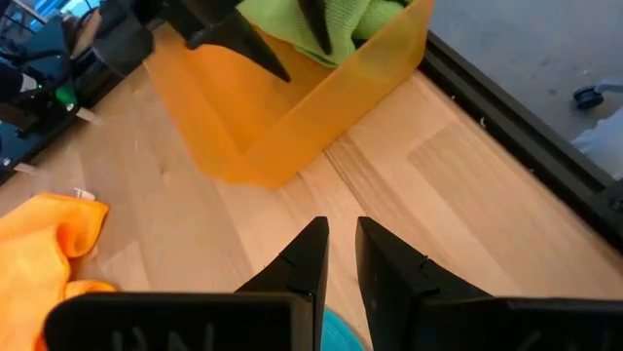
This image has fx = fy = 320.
Q1. Given 30 cm, is the basket at (x=293, y=127) nearer the camera than that?
A1. Yes.

Q2. how far is it the basket at (x=293, y=127) to point (x=26, y=274)
Report lengths in cm.
A2. 32.9

Q3. What is the depth value of point (x=158, y=203) (cm)?
A3. 30.3

Q4. Identify the one closer to the camera: point (x=26, y=274) or point (x=360, y=98).
A4. point (x=360, y=98)

Q5. Tell me which of point (x=73, y=187) and point (x=540, y=29) sits nearer to the lens.
A5. point (x=73, y=187)

Q6. Can you measure point (x=158, y=203) to point (x=540, y=29) (cm)?
A6. 111.3

Q7. Kindly provide the distance between point (x=360, y=98) and point (x=73, y=187). Report lengths in cm.
A7. 34.4

